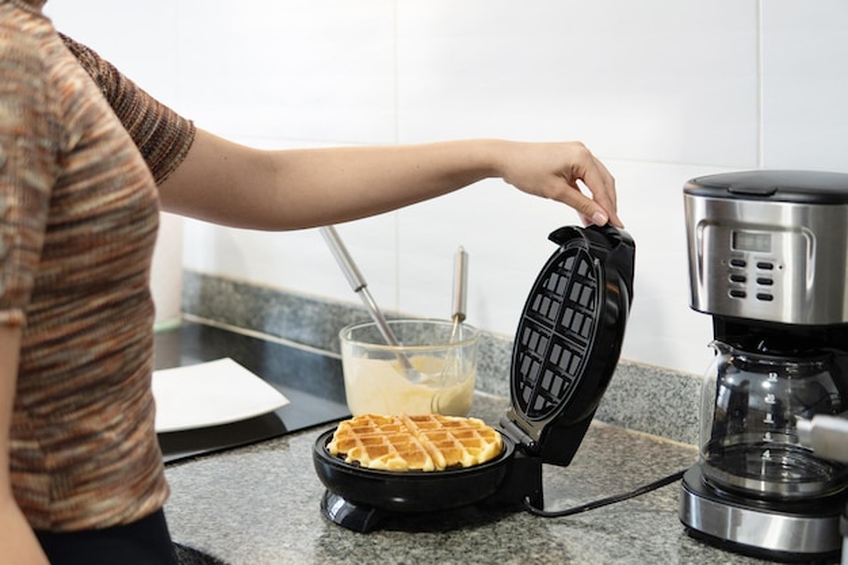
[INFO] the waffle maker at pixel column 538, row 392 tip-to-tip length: 0.4 m
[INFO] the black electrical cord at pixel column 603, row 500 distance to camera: 1.8 m
